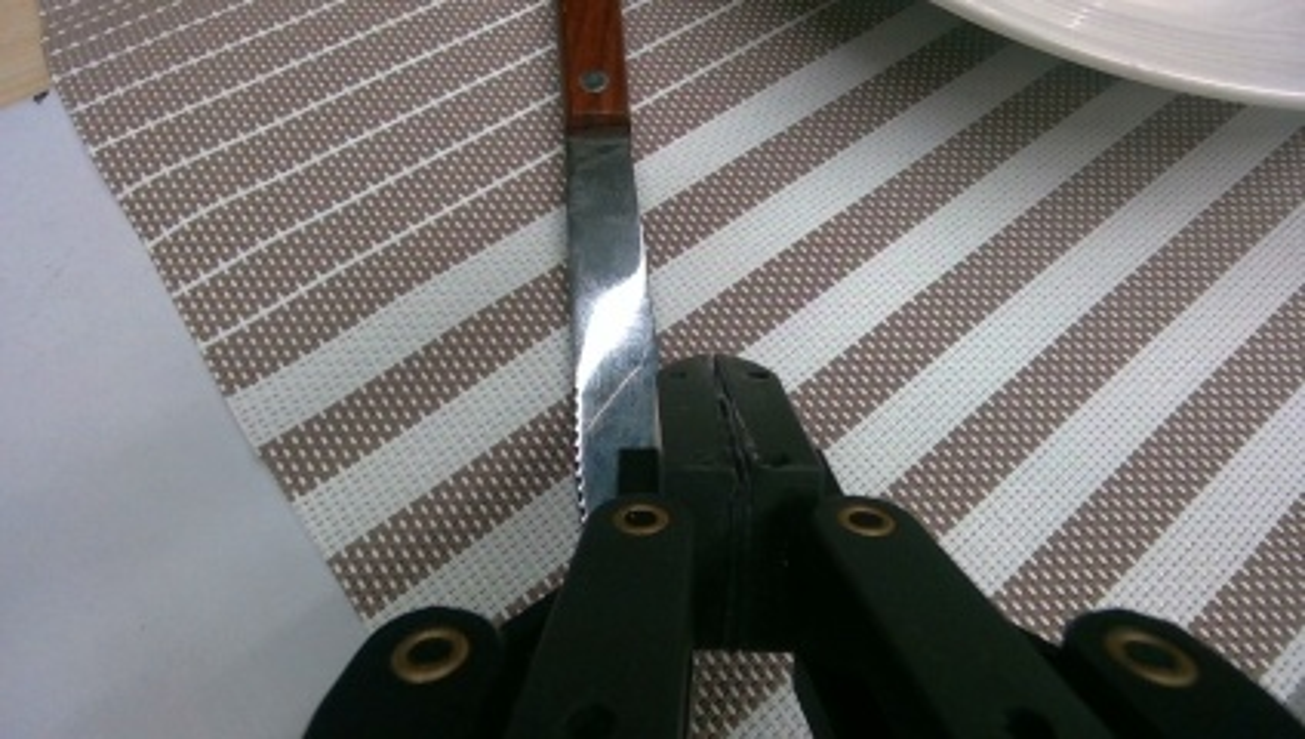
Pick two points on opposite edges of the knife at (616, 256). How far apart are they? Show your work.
True span: about 1.4 cm
Edges: (571, 258), (645, 255)
Span in pixels = sqrt((645 - 571)^2 + (258 - 255)^2) = 74 px
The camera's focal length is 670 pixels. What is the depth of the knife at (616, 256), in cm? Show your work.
Depth = focal length * true span / span in pixels = 670 * 1.4 / 74 = 12.7 cm
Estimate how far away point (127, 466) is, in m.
0.109
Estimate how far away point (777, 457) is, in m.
0.077
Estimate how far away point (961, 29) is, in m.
0.156
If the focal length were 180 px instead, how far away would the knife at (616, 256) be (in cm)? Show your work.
Depth = focal length * true span / span in pixels = 180 * 1.4 / 74 = 3.4 cm
